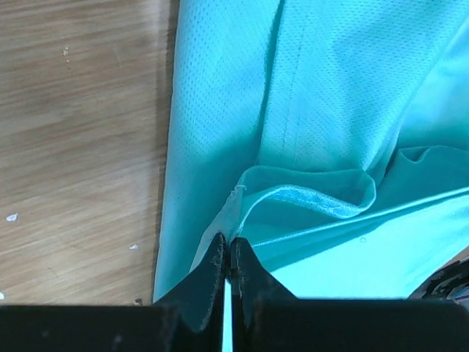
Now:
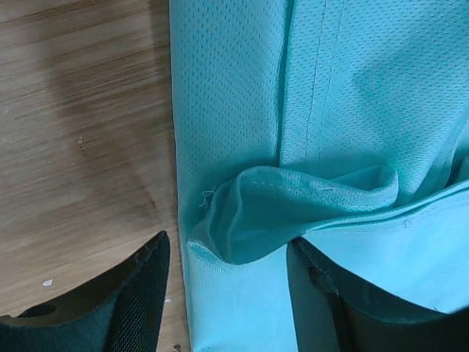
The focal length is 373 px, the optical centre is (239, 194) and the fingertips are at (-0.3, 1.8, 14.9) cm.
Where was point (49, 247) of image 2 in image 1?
[19, 174]
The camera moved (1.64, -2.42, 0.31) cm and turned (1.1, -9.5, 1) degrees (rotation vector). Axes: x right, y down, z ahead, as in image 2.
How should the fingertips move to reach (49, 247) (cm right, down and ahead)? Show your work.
Match in image 1: (19, 174)
Lens distortion: small
Without the rotation = (19, 174) rotated by (-1.1, 9.5, -1) degrees = (95, 185)
Disparity in y = 185 − 247 = -62 px
Pixels from centre = 185 − 194 = -9 px
Depth = (focal length × move down − pixels from centre × move ahead) ÷ disparity = (373 × (-2.42) − (-9) × 0.31) ÷ (-62) = (-902.66 − (-2.79)) ÷ (-62) = -899.87 ÷ (-62) = 14.5 cm
Right of the camera = (x − centre x) × depth ÷ focal length = (49 − 239) × 14.5 ÷ 373 = -7.4 cm
Down from the camera = (y − centre y) × depth ÷ focal length = (247 − 194) × 14.5 ÷ 373 = 2.1 cm
From the fingertips = (right, down, depth) − fingertips = (-7.4, 2.1, 14.5) − (-0.3, 1.8, 14.9) = (-7.1, 0.3, -0.4) cm
Between the fingers? no
